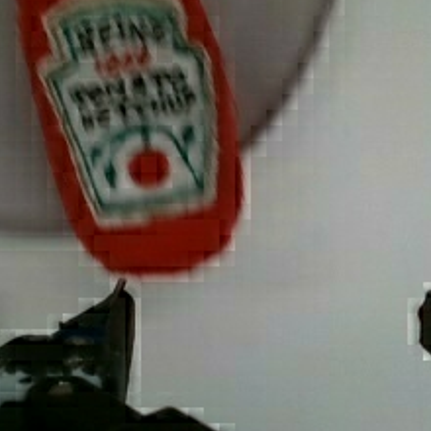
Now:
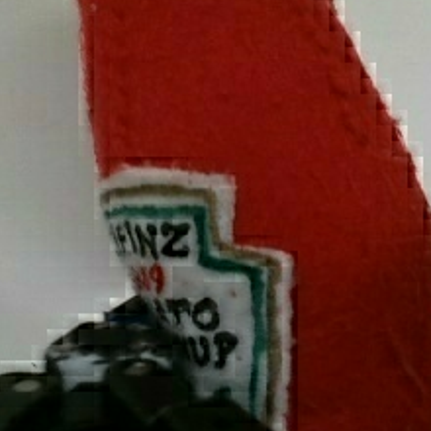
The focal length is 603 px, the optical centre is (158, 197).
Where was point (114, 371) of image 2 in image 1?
on the gripper
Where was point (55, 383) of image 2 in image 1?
on the gripper
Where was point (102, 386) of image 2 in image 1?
on the gripper
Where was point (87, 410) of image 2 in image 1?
on the gripper
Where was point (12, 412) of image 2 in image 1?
on the gripper
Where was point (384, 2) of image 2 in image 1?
out of view
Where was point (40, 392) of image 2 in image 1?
on the gripper
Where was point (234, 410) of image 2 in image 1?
on the gripper
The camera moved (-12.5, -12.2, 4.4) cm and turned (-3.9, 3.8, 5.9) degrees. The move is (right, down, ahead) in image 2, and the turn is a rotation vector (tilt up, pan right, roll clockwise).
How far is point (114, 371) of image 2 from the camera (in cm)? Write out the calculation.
In image 1: it moves with the camera, so can't triangulate
Depth by eye ≈ 10.8 cm
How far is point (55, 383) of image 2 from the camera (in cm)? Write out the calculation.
In image 1: it moves with the camera, so can't triangulate
Depth by eye ≈ 10.3 cm
